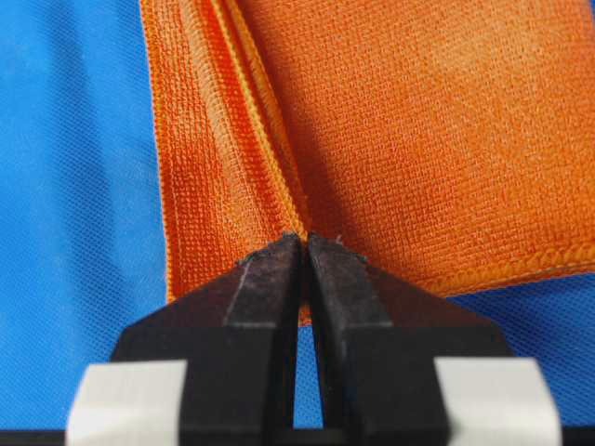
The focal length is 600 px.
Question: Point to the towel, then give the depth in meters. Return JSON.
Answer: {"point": [418, 130], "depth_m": 0.185}

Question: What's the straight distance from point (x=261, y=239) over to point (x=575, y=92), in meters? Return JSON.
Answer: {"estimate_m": 0.102}

